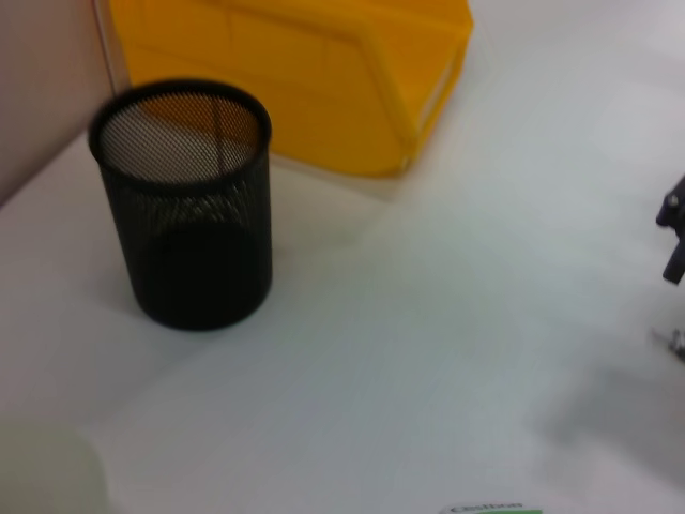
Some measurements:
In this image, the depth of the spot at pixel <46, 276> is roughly 38 cm.
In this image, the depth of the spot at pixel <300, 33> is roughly 37 cm.
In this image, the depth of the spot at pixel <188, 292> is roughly 34 cm.
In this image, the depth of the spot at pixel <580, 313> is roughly 38 cm.
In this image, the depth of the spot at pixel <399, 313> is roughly 37 cm.
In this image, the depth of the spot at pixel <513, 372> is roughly 35 cm.
